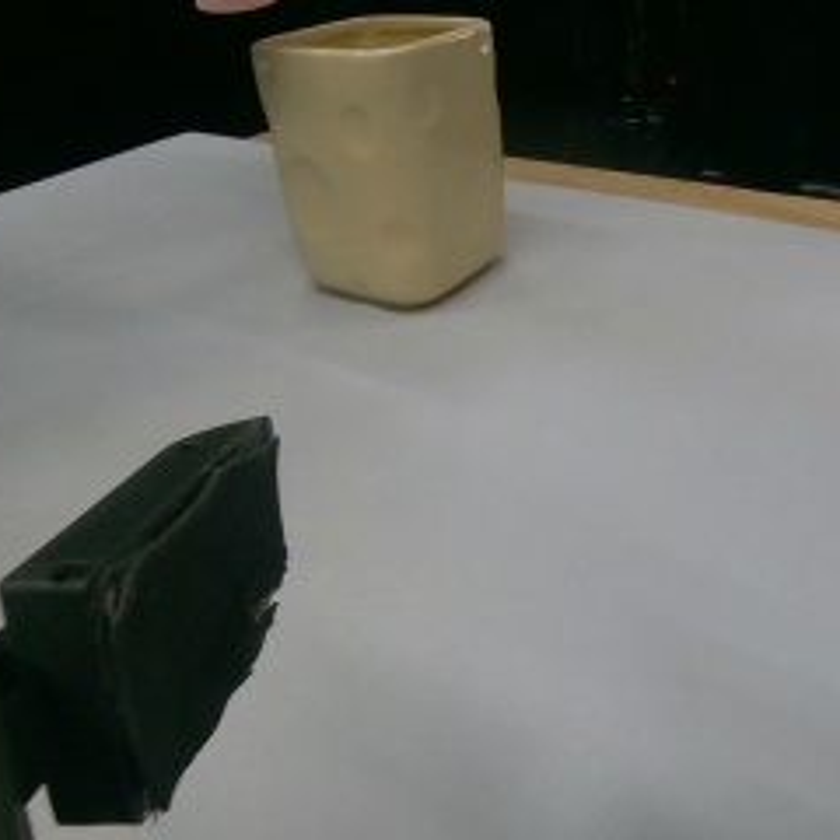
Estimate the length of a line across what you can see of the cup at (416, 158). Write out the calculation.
Real span ≈ 10.0 cm
Edges: (279, 170), (502, 152)
Span in the image = sqrt((502 - 279)^2 + (170 - 152)^2) = 224 px
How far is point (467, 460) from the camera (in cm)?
25.9
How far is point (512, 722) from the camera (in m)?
0.178
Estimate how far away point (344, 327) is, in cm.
34.3
